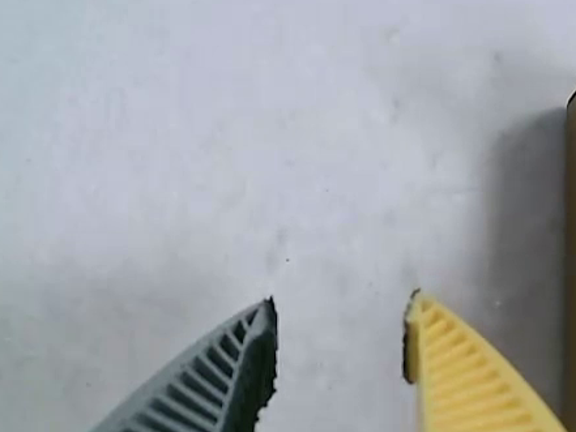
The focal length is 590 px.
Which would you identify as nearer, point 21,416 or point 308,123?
point 21,416

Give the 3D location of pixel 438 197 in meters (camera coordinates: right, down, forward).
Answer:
(0.061, -0.007, 0.236)

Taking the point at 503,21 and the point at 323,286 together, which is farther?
the point at 503,21

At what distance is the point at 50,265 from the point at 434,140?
0.158 meters

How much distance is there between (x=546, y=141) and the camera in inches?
9.89

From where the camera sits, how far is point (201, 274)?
21.5 cm

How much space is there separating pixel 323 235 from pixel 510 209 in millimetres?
78

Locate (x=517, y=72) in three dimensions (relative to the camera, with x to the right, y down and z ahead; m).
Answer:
(0.106, -0.066, 0.268)

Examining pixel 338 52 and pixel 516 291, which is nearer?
pixel 516 291

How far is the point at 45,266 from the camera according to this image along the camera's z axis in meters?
0.213

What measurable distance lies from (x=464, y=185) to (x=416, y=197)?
2.2cm

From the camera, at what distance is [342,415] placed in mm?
195

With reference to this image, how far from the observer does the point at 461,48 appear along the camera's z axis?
272 mm

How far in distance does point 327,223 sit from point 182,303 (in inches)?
2.43

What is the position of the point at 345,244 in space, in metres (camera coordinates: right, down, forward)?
(0.022, 0.011, 0.224)

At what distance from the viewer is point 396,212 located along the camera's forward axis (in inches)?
9.10

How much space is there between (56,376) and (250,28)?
166 millimetres

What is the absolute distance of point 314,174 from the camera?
9.31 inches

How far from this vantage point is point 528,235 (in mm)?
230

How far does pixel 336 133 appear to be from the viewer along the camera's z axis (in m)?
0.246

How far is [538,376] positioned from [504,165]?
87mm
